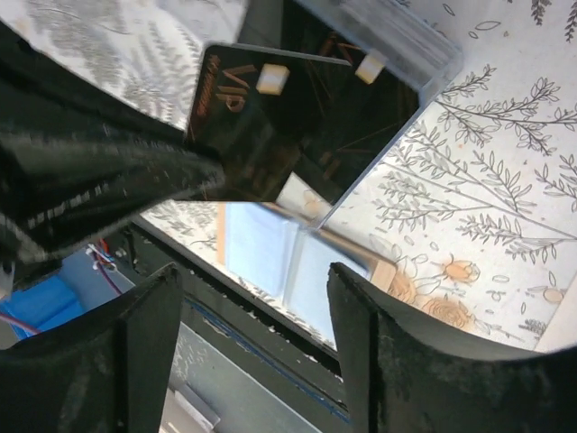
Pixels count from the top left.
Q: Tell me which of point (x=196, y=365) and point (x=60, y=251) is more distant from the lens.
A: point (x=196, y=365)
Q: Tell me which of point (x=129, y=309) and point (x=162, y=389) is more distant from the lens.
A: point (x=162, y=389)
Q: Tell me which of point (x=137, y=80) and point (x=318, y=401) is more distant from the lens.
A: point (x=318, y=401)
